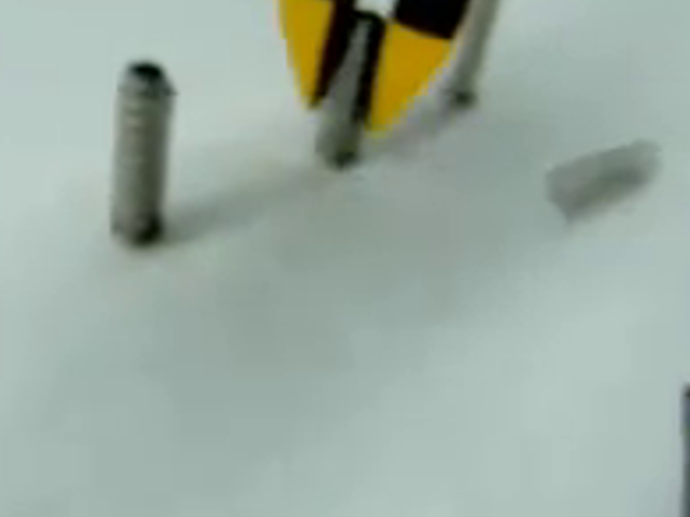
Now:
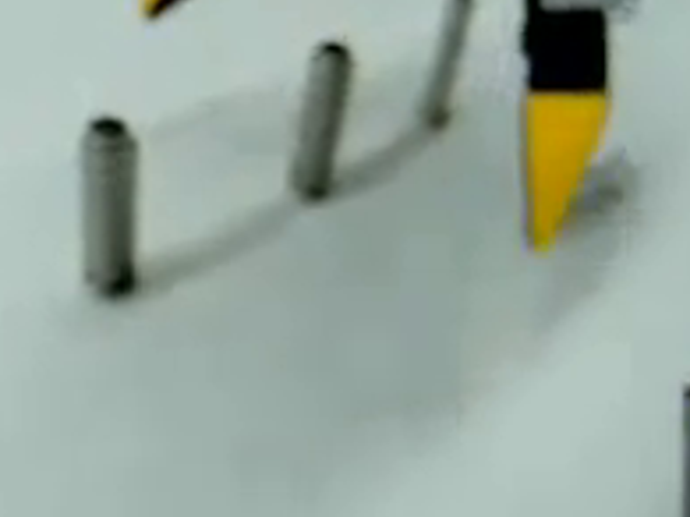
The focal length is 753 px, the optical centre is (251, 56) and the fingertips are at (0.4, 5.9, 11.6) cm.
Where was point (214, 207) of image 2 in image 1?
[241, 168]
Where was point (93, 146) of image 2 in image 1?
[129, 90]
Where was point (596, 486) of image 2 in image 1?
[601, 473]
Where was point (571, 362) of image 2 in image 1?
[583, 346]
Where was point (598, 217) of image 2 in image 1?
[617, 206]
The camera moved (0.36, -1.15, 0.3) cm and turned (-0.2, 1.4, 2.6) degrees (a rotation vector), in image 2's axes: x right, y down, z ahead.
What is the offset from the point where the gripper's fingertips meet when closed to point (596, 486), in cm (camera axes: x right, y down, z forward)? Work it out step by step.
In image 1: (601, 473)
Lens distortion: too large to triangulate
Depth ≈ 16.3 cm
Right of the camera ≈ 9.3 cm
Down from the camera ≈ 11.6 cm
Offset = (right, down, depth) − fingertips = (9.3, 11.6, 16.3) − (0.4, 5.9, 11.6) = (8.9, 5.7, 4.7) cm
Would closing now pinch that exact spot? no
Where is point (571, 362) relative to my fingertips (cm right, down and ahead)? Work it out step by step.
In image 1: (583, 346)
Lens distortion: too large to triangulate
Depth ≈ 20.3 cm
Right of the camera ≈ 9.8 cm
Down from the camera ≈ 9.4 cm
Offset = (right, down, depth) − fingertips = (9.8, 9.4, 20.3) − (0.4, 5.9, 11.6) = (9.4, 3.5, 8.7) cm
Would closing now pinch that exact spot? no
